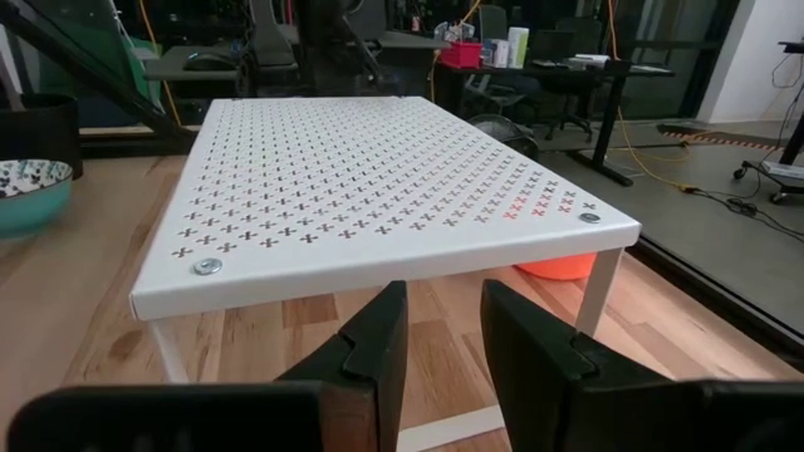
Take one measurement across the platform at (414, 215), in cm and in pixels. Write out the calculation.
True size ≈ 21.3 cm
Edge pixels: (151, 246), (594, 195)
Size in the image = sqrt((594 - 151)^2 + (246 - 195)^2) = 446 px
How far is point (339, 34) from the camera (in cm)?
44.1
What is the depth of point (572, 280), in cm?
38.9
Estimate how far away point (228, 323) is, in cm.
31.4
